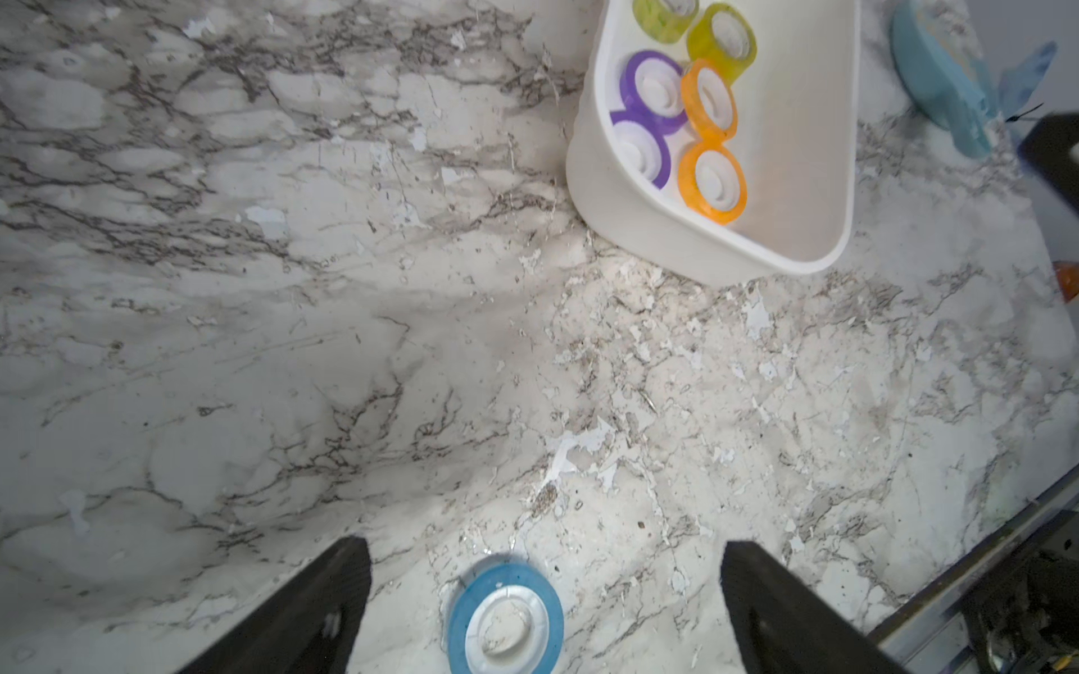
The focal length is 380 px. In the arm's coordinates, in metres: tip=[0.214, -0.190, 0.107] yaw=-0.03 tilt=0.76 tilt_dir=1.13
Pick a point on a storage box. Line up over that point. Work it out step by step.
Storage box: pixel (799, 147)
Where the gripper would land: (473, 497)
Gap right in the picture ≈ 0.186 m
Gap up in the picture ≈ 0.192 m
Picture right, in the arm's axes = (cos(yaw), sin(yaw)) = (cos(-0.03), sin(-0.03)) = (1.000, -0.030)
Picture up, in the arm's axes = (-sin(yaw), cos(yaw)) = (0.030, 1.000)
Move = gap right · picture right + gap up · picture up = 0.186 · (1.000, -0.030) + 0.192 · (0.030, 1.000) = (0.192, 0.186) m
New position = tip + move = (0.214, -0.190) + (0.192, 0.186) = (0.406, -0.004) m
Distance to move = √(0.192² + 0.186²) = 0.267 m
Lined up to begin with (within 0.02 m)? 0.267 ≥ 0.02, so no
